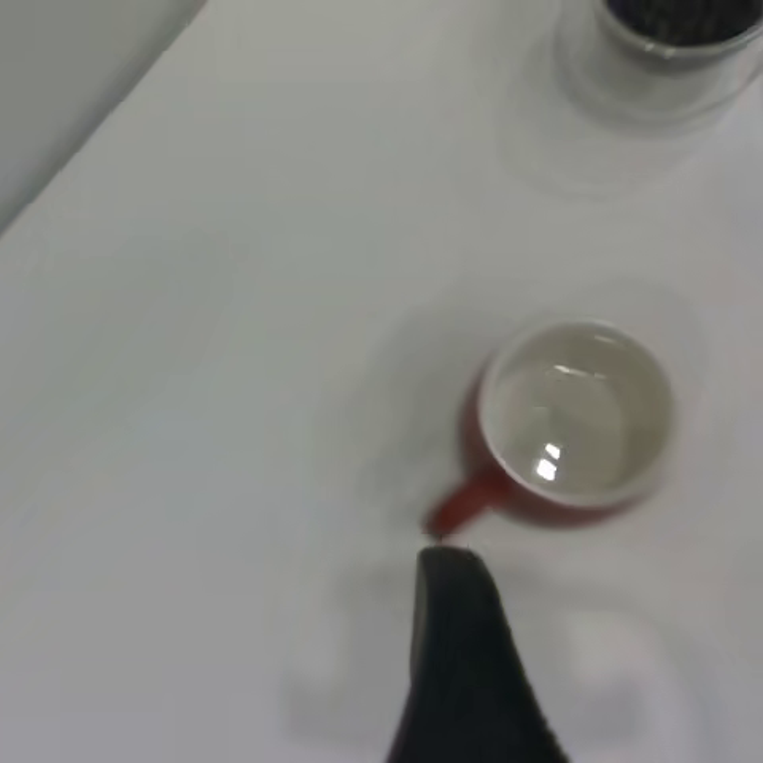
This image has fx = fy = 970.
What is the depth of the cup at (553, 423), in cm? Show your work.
True size ≈ 9.9 cm
Endpoints: (467, 432), (674, 411)
Size in the image = √((674 - 467)² + (432 - 411)²) = 208 px
Depth = focal length · true size / size in the image = 970 · 9.9 / 208 = 46.2 cm
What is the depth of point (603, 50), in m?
0.520
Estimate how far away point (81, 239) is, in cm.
57.8
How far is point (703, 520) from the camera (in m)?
0.479
